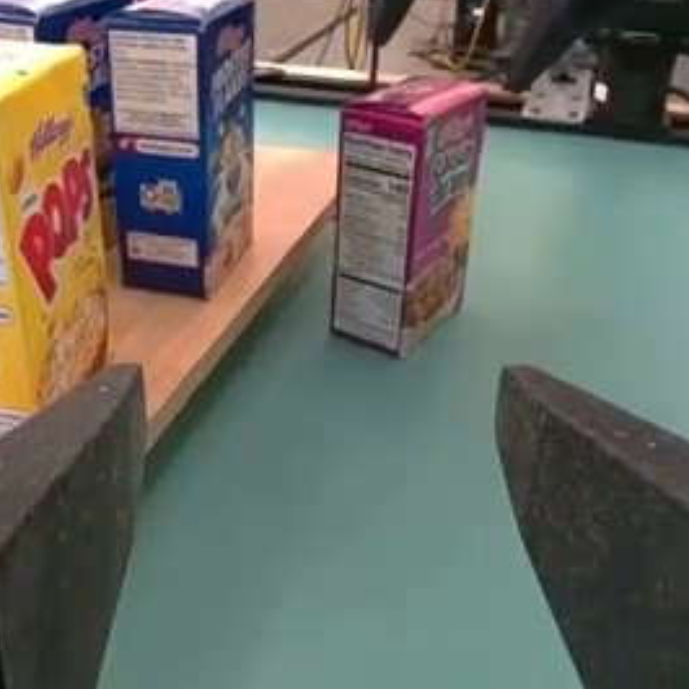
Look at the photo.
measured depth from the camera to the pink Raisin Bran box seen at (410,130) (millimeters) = 364
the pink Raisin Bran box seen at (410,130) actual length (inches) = 5.1
